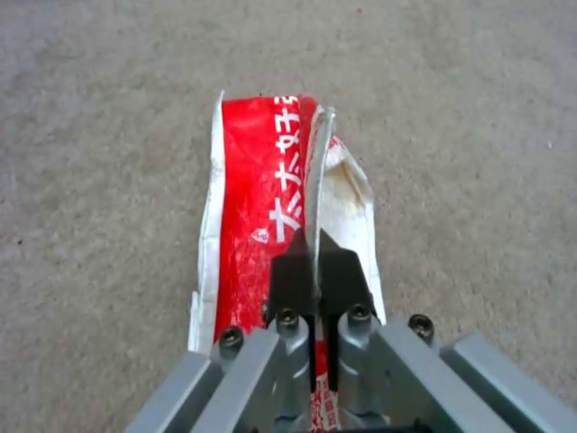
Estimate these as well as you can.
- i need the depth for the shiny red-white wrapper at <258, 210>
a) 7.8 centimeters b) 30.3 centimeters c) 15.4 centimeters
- c
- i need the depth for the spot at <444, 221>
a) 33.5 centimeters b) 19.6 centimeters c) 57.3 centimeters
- b
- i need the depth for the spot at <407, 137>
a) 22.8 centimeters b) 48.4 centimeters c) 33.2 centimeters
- a
